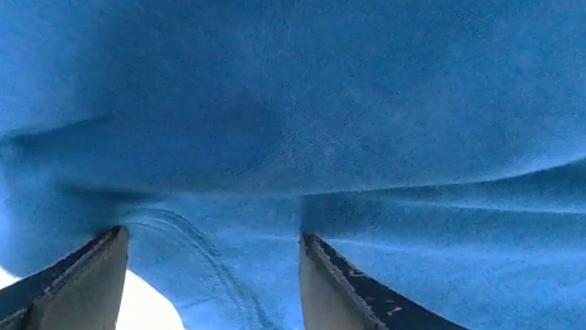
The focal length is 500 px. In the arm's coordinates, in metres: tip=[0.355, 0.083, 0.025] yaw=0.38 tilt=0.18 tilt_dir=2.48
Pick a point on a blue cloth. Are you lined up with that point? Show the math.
Blue cloth: pixel (223, 67)
Where the gripper would land: (214, 226)
Error right in the picture ≈ 0.003 m
Error up in the picture ≈ 0.057 m
Picture right, in the arm's axes = (cos(yaw), sin(yaw)) = (cos(0.38), sin(0.38)) = (0.929, 0.371)
Picture up, in the arm's axes = (-sin(yaw), cos(yaw)) = (-0.371, 0.929)
Move = error right × picture right + error up × picture up = 0.003 × (0.929, 0.371) + 0.057 × (-0.371, 0.929) = (-0.018, 0.054) m
New position = tip + move = (0.355, 0.083) + (-0.018, 0.054) = (0.337, 0.137) m
Distance to move = √((-0.018)² + 0.054²) = 0.057 m
Lined up (within 0.02 m)? 0.057 ≥ 0.02, so no
